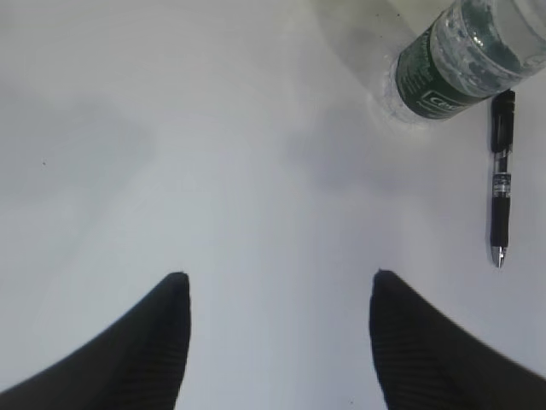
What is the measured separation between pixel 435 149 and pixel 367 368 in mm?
175

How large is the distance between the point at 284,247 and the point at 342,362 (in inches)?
3.73

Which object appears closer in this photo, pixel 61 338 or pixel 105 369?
pixel 105 369

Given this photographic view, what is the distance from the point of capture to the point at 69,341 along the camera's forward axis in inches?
11.57

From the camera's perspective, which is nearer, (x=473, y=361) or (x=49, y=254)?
(x=473, y=361)

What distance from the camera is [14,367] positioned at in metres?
0.29

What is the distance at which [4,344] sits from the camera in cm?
29.0

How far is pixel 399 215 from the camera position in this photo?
0.33 metres

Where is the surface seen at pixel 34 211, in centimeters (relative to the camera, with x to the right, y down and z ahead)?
(-16.8, 1.4, 29.8)

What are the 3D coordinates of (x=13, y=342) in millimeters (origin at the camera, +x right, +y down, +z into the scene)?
(-178, 104, 290)

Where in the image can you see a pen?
(501, 174)

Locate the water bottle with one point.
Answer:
(461, 59)

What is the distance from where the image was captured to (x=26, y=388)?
0.07m

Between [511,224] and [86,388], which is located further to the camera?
[511,224]

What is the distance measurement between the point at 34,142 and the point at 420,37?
0.28 m

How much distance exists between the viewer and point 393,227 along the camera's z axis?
325 millimetres

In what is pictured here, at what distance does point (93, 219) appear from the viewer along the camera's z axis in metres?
0.30

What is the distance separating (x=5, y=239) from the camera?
29.5cm

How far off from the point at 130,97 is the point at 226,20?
0.309 ft
